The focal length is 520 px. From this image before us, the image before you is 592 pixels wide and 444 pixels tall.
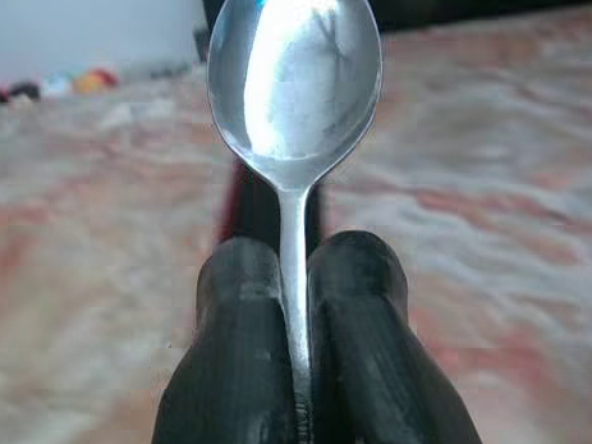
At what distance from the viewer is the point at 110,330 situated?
28.8cm

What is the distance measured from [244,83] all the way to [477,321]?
17.7cm

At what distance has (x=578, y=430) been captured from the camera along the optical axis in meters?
0.193

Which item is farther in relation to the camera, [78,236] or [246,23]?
[78,236]

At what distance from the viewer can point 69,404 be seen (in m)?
0.241

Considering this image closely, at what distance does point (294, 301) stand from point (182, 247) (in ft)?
0.911

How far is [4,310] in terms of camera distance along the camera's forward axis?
318 mm

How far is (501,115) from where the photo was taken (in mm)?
467

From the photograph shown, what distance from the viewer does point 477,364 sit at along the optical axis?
8.89 inches

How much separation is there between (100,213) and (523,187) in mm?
322

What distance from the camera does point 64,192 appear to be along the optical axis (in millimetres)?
479

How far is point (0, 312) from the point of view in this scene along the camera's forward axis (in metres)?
0.316

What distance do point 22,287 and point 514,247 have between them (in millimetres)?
311

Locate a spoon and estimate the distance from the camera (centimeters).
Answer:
(294, 60), 12.1 centimeters

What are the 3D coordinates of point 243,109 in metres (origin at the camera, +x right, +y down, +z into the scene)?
(-0.012, -0.026, 0.122)

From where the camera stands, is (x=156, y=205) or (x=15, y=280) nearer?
(x=15, y=280)

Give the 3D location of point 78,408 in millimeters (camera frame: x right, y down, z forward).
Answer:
(-104, 89, 238)

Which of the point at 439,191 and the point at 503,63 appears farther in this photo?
the point at 503,63
